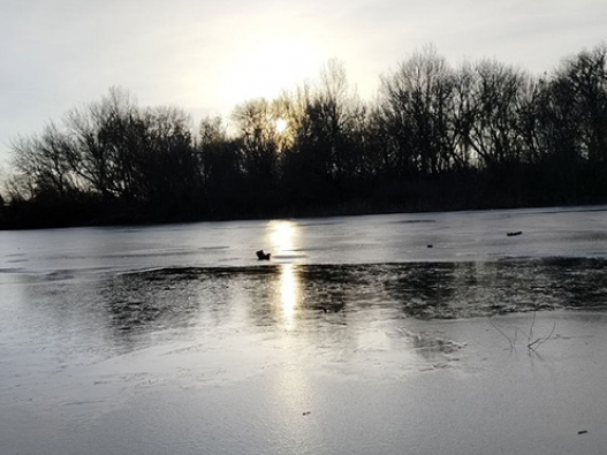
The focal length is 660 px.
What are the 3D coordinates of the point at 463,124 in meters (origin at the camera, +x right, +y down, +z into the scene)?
(12.55, -8.11, 53.89)

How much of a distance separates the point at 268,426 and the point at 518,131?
5199cm

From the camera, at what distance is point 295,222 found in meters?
40.8

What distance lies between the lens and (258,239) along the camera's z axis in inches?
961

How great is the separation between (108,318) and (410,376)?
421 centimetres

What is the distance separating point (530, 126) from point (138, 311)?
48409mm

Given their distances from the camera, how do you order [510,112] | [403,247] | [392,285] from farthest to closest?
[510,112] → [403,247] → [392,285]

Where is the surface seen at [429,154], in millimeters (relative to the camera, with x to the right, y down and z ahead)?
(9949, -5808, 54246)

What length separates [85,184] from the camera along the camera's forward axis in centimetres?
5671

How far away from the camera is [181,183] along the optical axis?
54.8m

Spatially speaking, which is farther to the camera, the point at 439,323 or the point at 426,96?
the point at 426,96

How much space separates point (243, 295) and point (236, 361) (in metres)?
3.91

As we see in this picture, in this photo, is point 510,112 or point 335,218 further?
point 510,112

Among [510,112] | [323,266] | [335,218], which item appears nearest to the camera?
[323,266]

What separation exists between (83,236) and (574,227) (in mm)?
24526

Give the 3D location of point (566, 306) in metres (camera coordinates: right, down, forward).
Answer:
(2.73, 0.84, 7.23)

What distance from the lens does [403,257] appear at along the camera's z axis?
13.9 meters

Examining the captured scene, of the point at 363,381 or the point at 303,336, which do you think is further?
the point at 303,336

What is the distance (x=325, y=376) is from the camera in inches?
187

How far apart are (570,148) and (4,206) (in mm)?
46801

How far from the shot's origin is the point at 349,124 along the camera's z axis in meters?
55.1

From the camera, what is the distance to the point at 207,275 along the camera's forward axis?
12.0 metres

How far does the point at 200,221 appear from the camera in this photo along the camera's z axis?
52159mm
